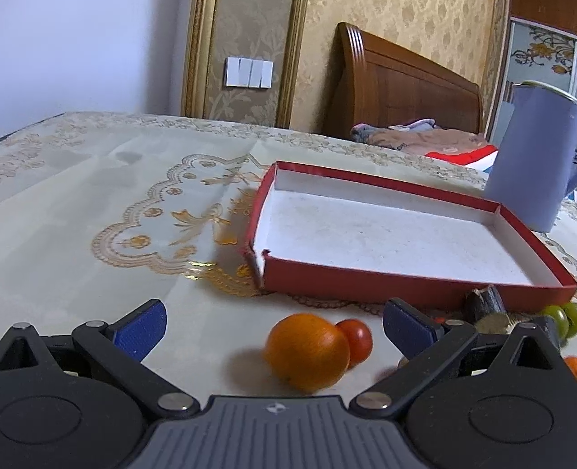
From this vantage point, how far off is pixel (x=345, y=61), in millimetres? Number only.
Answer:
1173
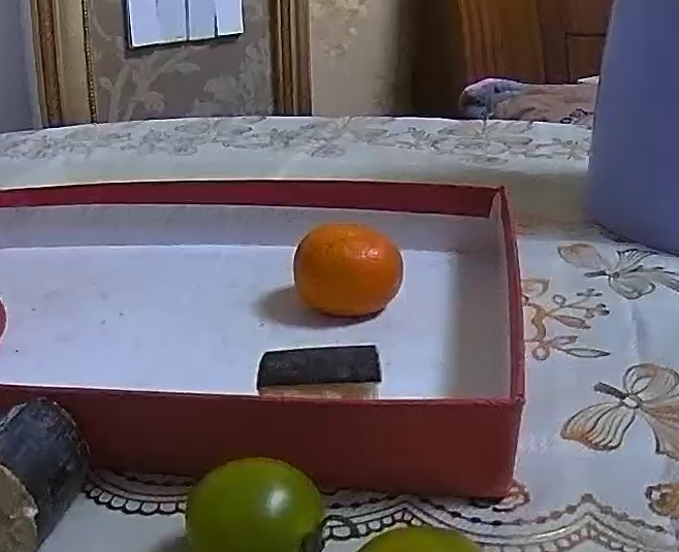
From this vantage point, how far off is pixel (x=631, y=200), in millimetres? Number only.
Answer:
402
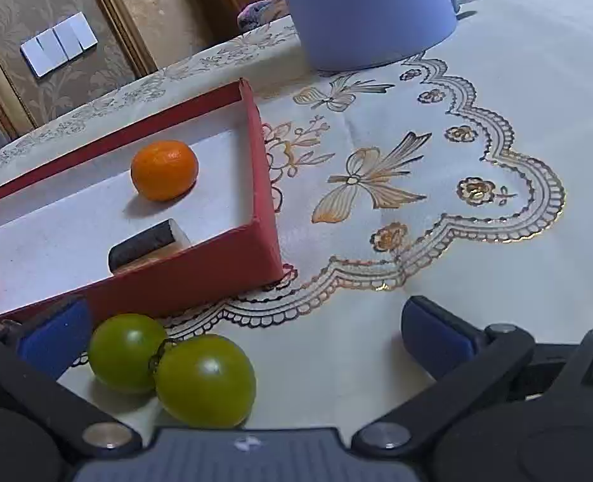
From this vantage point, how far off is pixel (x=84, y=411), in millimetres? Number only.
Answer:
63
